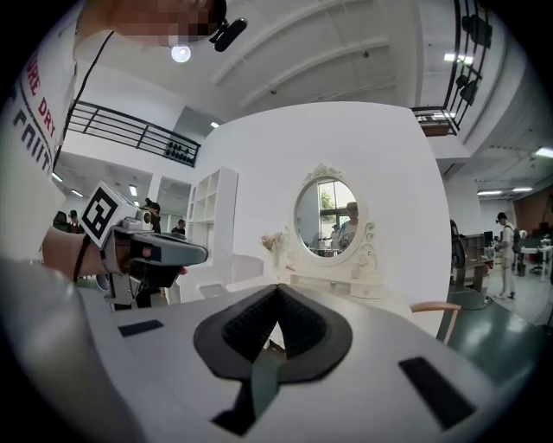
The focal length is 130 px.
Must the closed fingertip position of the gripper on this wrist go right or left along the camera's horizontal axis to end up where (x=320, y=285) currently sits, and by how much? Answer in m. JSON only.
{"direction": "right", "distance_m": 0.276}

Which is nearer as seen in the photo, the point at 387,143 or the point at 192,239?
the point at 387,143

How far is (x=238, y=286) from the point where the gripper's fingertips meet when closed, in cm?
84.7

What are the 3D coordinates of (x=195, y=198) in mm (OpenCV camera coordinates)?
(-1275, -334, 1825)

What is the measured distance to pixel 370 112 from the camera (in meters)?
0.755

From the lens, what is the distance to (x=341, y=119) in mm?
894

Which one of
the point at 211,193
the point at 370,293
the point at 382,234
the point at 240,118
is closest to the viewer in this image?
the point at 370,293

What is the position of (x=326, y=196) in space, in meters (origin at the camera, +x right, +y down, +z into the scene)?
(0.361, -0.172, 0.929)

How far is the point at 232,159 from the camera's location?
188.1 centimetres

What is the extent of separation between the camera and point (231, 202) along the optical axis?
1.555m

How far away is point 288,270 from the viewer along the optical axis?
91.3 cm

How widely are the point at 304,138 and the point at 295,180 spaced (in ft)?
1.441

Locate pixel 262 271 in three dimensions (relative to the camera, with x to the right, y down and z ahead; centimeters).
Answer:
(-14.0, 46.8, 113.9)

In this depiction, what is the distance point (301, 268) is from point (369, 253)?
1.538 feet

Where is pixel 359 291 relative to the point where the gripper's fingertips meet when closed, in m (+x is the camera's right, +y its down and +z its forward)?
(0.436, 0.323, 0.467)

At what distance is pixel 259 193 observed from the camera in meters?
1.334

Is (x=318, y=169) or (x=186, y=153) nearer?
(x=318, y=169)

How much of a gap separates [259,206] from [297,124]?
3.137 feet

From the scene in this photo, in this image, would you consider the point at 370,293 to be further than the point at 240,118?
No

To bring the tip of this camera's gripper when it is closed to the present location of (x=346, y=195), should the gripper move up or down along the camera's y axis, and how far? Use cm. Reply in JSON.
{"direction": "up", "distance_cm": 21.8}

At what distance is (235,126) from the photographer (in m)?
2.121

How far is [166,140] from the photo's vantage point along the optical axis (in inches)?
115.01

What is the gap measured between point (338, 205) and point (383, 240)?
37.3 centimetres

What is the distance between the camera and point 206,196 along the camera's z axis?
1.551 m

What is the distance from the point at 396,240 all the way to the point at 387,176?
405 millimetres

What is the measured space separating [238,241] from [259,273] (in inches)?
18.45

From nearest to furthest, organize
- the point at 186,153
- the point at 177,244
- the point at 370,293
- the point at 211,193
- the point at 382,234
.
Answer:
the point at 177,244 → the point at 370,293 → the point at 382,234 → the point at 211,193 → the point at 186,153
